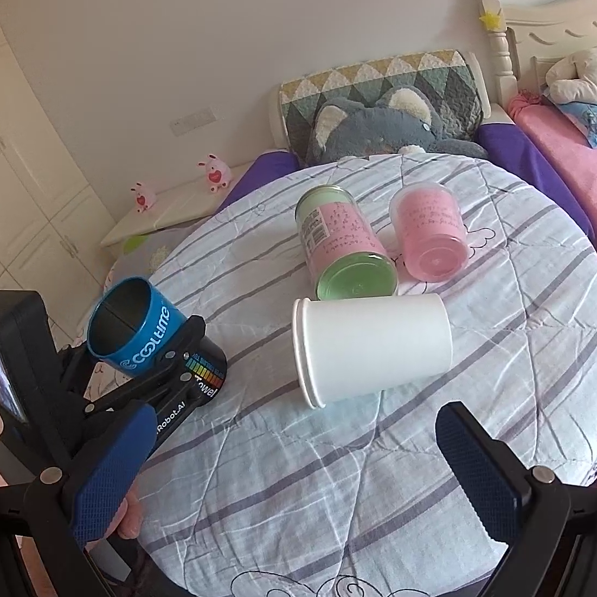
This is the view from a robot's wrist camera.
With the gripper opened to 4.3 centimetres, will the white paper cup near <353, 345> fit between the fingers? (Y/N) N
